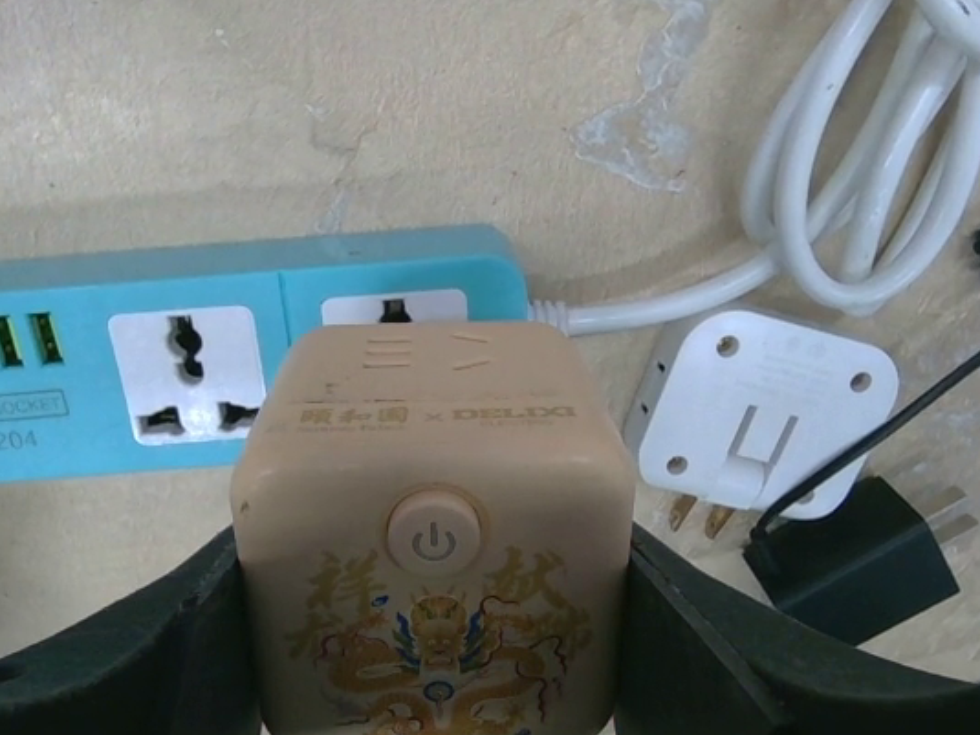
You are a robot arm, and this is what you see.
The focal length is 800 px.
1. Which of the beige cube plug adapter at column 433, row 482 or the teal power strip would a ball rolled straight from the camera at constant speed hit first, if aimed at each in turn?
the beige cube plug adapter
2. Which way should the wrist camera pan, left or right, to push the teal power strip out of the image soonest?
right
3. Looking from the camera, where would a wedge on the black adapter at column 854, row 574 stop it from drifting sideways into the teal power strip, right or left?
left
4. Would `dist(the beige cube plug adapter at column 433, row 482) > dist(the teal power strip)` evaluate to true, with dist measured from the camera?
no
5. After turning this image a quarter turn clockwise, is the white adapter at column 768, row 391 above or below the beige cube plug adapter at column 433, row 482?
below
